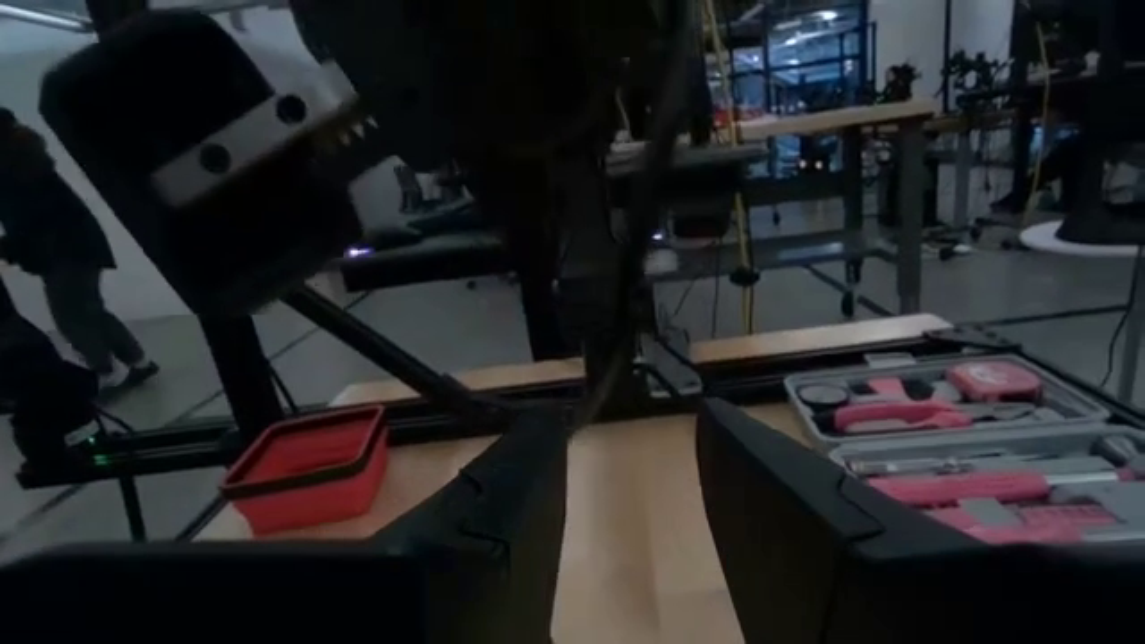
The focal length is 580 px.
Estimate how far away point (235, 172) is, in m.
0.126
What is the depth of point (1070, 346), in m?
2.168
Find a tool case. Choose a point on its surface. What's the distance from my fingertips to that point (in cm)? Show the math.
Where the fingertips would meet: pixel (633, 424), depth ≈ 10.9 cm
Tool case: pixel (949, 396), depth ≈ 46.9 cm
Ahead = object depth - fingertip depth = 46.9 - 10.9 = 36.0 cm
Right of the fingertips ≈ 29.1 cm
Down from the fingertips ≈ 3.9 cm
Distance = √(ahead² + right² + down²) = √(36.0² + 29.1² + 3.9²) = 46.5 cm
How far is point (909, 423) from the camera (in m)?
0.443
